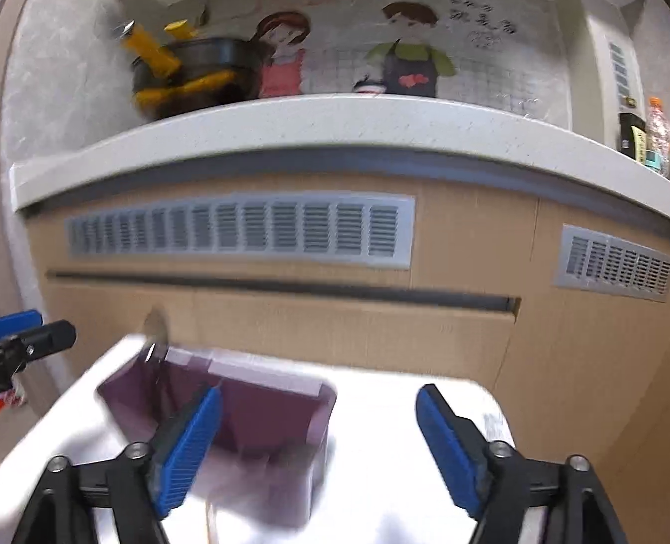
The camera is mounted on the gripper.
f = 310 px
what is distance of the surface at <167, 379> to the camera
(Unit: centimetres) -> That's 23.8 cm.
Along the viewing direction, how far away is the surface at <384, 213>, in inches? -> I'd estimate 13.1 in.
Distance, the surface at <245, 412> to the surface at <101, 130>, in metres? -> That's roughly 0.892 m.
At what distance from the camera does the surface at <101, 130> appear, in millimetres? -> Around 620 mm.
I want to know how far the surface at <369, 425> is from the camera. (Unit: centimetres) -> Looks like 30.1 cm.
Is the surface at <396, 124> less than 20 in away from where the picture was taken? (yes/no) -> Yes.
